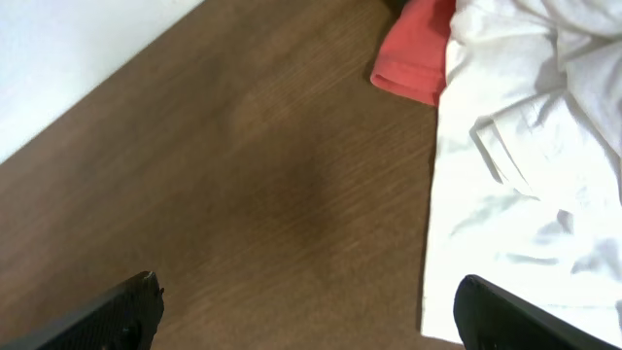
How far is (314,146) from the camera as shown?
226 mm

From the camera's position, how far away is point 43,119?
1.083ft

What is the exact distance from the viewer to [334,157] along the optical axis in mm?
219

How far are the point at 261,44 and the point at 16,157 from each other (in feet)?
1.001

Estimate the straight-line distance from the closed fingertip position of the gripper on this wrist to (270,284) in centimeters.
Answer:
13.1

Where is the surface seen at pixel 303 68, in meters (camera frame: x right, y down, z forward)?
(-0.003, -0.081, 0.241)

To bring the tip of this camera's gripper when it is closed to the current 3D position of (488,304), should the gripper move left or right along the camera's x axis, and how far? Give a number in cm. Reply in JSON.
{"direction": "right", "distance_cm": 4.6}

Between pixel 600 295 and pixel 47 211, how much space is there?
16.93 inches

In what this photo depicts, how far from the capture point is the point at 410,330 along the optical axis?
7.19 inches

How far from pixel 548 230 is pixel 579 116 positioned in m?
0.060

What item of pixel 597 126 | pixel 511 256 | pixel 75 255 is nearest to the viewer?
pixel 597 126

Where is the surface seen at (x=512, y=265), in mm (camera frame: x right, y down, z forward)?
(111, 50, 170)

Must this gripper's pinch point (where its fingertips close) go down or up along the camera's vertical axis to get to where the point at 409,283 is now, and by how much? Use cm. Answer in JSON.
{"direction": "down", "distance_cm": 3.1}

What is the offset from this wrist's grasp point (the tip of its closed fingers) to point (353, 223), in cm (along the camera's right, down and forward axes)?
(3.0, -0.3, 11.1)

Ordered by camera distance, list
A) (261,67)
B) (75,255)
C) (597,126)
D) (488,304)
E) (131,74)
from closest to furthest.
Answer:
(488,304)
(597,126)
(261,67)
(75,255)
(131,74)

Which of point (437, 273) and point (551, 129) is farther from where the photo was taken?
point (437, 273)

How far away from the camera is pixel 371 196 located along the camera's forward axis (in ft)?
0.673

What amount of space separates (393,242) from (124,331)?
0.504 feet

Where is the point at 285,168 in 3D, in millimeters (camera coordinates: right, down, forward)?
(-17, -4, 230)

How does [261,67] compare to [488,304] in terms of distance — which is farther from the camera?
[261,67]

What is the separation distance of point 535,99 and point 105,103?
0.353 meters

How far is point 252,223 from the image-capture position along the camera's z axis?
0.230 metres

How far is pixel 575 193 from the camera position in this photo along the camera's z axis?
0.156m

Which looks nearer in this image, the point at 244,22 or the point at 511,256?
the point at 511,256

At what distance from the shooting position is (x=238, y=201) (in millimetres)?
238

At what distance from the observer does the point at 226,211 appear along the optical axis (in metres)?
0.239

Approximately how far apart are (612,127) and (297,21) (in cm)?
20.9
